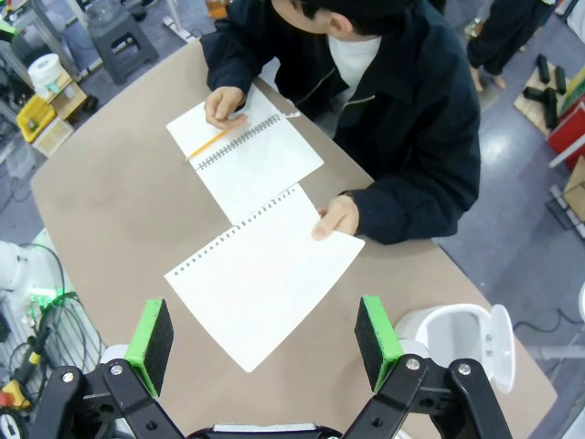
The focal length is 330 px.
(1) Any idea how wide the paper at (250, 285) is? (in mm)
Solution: Something like 286mm.
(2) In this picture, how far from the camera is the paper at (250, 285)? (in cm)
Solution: About 56.8cm from the camera.
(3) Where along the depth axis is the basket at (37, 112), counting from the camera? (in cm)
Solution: The camera is 154.4cm from the basket at (37, 112).
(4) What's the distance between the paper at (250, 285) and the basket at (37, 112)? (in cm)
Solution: Around 199.4cm.
